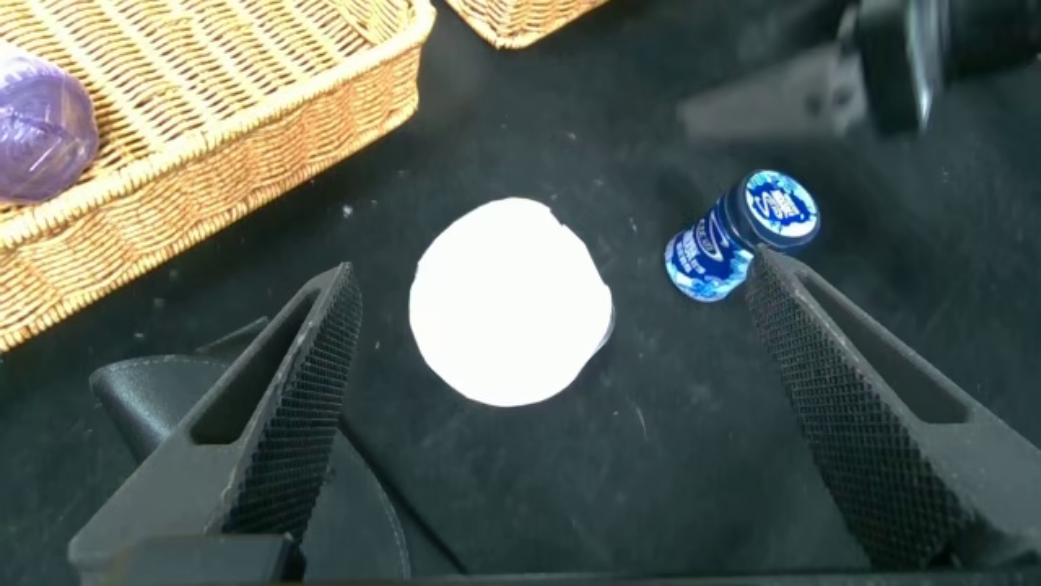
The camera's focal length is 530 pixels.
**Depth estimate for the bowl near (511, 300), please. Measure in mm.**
It's 268 millimeters away.

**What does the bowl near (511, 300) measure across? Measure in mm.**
Somewhere near 102 millimeters.

